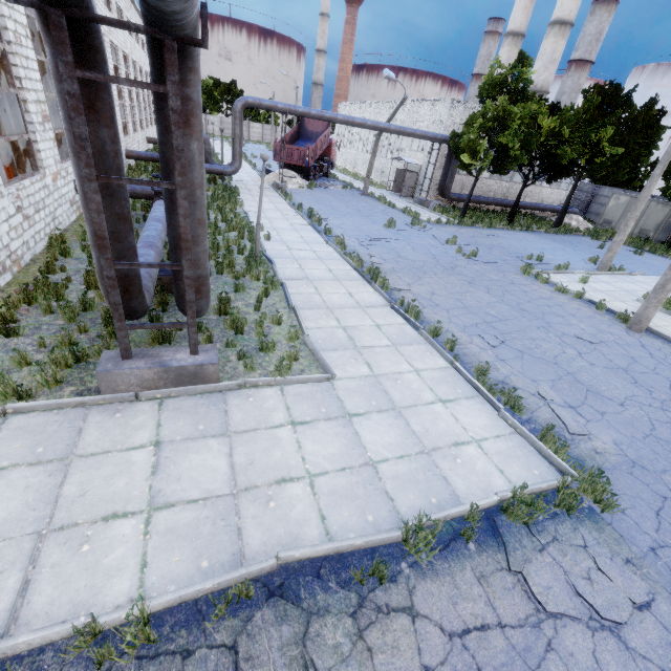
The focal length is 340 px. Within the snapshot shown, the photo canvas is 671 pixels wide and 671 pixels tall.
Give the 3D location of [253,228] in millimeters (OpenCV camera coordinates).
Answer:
(-3498, -4567, 14258)

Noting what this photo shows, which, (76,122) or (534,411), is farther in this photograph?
(534,411)

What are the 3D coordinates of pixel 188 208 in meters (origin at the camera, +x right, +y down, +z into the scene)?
(-1.99, -1.72, 4.53)

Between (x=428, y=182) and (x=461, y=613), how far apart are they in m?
31.7

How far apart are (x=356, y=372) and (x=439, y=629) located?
168 inches

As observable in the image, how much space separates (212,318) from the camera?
8.01 metres

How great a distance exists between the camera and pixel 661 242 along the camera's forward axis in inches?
1160

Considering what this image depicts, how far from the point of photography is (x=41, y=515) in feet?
12.5

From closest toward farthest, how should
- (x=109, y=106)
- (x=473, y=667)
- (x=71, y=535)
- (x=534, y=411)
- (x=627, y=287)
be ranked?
(x=473, y=667) < (x=71, y=535) < (x=109, y=106) < (x=534, y=411) < (x=627, y=287)

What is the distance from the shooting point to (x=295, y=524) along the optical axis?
4.14 metres

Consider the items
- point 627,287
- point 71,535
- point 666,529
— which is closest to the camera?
point 71,535

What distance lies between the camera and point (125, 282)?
5.08 meters

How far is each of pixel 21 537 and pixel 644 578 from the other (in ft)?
24.0

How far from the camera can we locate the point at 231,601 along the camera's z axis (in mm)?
3365

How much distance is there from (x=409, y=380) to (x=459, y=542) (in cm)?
328

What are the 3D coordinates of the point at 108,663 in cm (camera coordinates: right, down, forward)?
(-196, 283, 289)

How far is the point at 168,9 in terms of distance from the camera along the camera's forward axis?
2.72 m

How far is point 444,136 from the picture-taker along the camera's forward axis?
25750mm

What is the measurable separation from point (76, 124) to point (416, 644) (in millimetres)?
6553

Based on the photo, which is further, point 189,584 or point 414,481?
point 414,481

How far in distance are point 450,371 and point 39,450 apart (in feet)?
23.9

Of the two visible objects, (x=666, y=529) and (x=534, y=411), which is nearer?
(x=666, y=529)

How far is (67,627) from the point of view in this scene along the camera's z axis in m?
2.94
